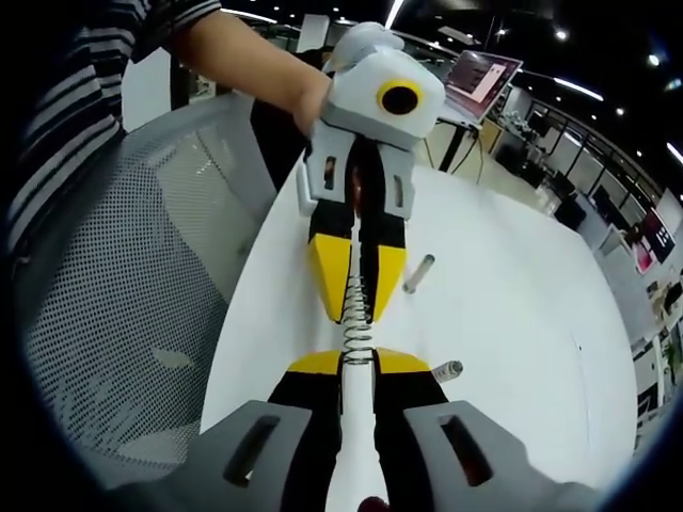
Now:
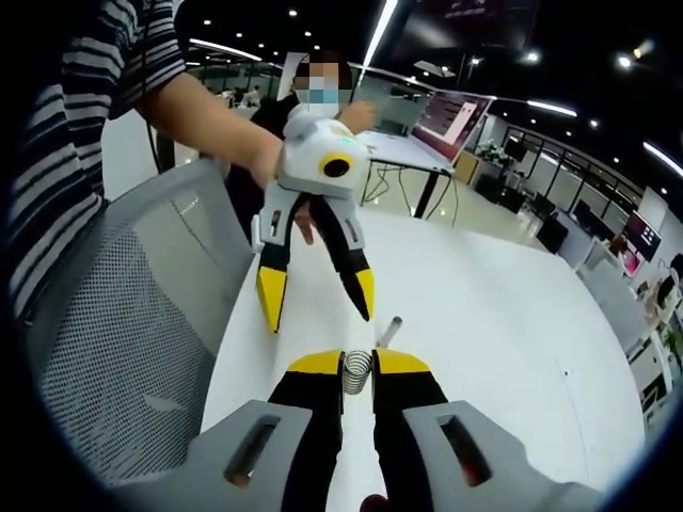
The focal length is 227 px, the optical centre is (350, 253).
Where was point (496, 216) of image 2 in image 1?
[516, 187]
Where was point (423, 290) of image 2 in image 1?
[450, 238]
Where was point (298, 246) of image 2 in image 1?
hidden
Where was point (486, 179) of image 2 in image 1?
[507, 150]
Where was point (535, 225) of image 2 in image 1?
[553, 203]
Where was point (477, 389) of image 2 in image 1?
[502, 345]
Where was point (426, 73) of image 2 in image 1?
[450, 38]
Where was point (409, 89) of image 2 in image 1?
[432, 53]
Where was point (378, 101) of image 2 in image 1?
hidden
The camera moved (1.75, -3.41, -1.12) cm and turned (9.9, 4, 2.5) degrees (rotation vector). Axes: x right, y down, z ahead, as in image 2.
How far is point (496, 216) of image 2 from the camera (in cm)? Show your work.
Match in image 1: (516, 187)
Lens distortion: too large to triangulate
Estimated depth ≈ 365.6 cm
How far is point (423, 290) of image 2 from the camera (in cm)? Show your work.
Match in image 1: (450, 238)
Lens distortion: too large to triangulate
Estimated depth ≈ 37.2 cm
